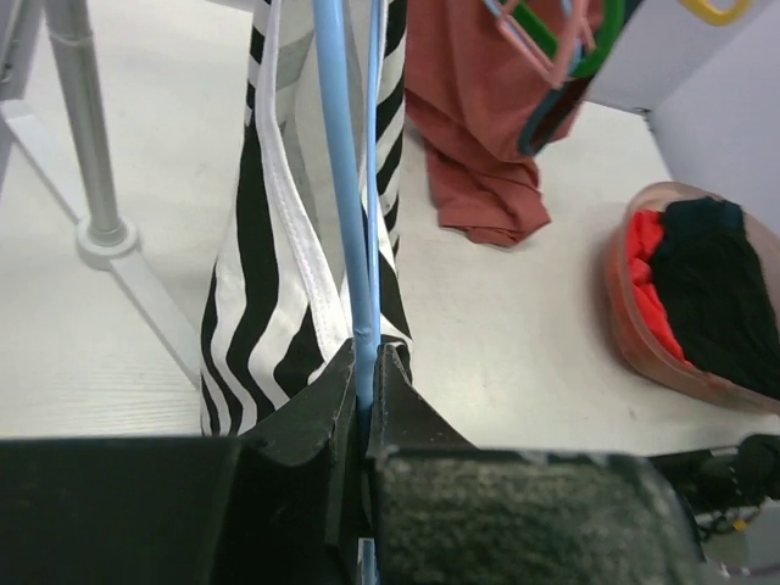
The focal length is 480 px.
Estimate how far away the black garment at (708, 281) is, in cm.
72.0
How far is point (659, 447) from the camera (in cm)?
66.7
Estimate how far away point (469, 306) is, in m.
0.647
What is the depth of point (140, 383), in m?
0.460
